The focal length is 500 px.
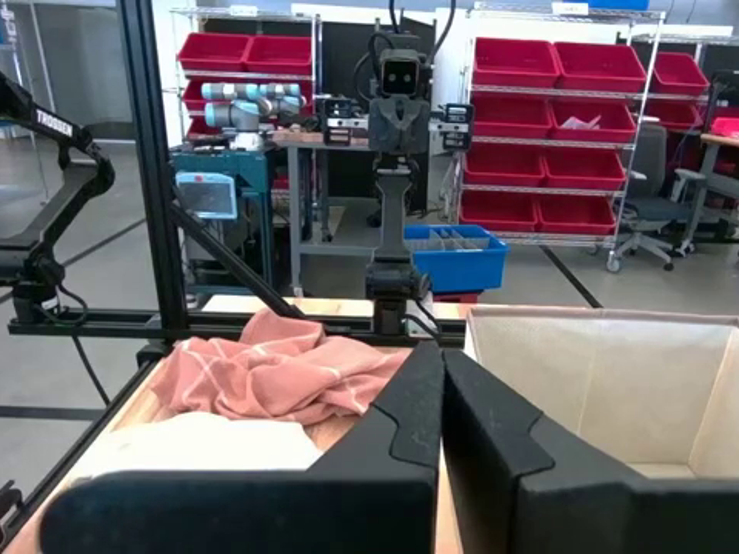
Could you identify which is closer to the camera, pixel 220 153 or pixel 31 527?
pixel 31 527

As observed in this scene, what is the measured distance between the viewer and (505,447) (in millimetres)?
64

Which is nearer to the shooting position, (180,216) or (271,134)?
(180,216)

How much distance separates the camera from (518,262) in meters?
3.55

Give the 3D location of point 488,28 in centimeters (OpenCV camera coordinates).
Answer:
(77.6, -161.2, 320.1)

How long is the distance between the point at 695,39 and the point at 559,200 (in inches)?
59.84

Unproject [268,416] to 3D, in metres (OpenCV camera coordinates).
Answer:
(-0.120, 0.167, 0.602)

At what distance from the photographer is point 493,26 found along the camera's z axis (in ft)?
10.49

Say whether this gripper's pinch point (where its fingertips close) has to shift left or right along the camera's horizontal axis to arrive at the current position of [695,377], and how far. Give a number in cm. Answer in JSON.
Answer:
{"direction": "right", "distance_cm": 32.6}

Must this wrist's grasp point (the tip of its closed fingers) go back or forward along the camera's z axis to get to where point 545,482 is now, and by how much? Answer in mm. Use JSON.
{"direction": "back", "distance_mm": 54}

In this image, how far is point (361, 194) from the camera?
11.771ft

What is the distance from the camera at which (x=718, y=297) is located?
3041 millimetres

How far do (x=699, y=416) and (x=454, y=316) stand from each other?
463 mm

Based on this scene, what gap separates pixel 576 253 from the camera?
373.8 centimetres

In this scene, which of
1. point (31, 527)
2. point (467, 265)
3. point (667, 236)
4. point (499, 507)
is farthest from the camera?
point (667, 236)

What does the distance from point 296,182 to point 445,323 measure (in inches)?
78.05

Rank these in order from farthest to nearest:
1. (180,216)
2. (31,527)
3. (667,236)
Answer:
(667,236) > (180,216) > (31,527)

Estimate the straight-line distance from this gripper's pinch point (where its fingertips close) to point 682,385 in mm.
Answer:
519

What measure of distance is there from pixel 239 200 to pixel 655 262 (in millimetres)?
2958

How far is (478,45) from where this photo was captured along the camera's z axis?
119.36 inches

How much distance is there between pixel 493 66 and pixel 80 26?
3.71 m

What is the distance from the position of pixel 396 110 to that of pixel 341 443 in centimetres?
55.2

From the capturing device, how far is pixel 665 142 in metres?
3.44

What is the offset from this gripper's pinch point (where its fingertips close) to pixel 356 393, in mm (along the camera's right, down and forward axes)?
(-32, 129, 530)

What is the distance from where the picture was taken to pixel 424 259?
2212mm

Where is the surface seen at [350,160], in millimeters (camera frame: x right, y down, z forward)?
(-128, -803, 3475)

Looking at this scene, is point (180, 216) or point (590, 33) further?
point (590, 33)
